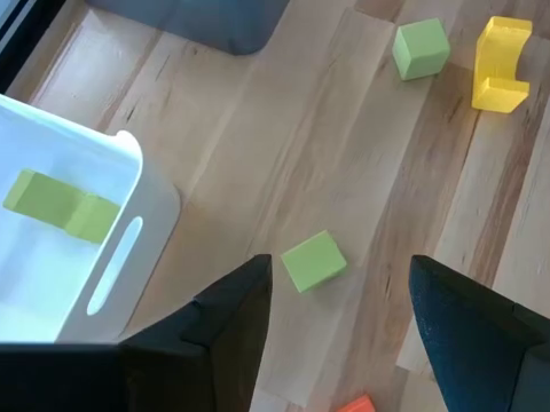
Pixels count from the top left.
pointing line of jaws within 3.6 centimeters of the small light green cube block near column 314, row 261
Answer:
no
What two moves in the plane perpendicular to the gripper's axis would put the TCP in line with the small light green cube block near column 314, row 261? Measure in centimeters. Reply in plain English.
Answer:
The sideways and vertical offset from the gripper's axis to the small light green cube block near column 314, row 261 is 1.0 centimeters left and 6.1 centimeters down.
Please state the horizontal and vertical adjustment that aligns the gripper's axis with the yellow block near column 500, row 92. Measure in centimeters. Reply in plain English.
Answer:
In its own frame, the gripper should go toward the yellow block near column 500, row 92 by 12.2 centimeters right and 4.4 centimeters up.
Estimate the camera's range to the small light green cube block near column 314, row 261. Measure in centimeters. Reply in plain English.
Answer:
The z-distance from the camera to the small light green cube block near column 314, row 261 is 24.7 centimeters.
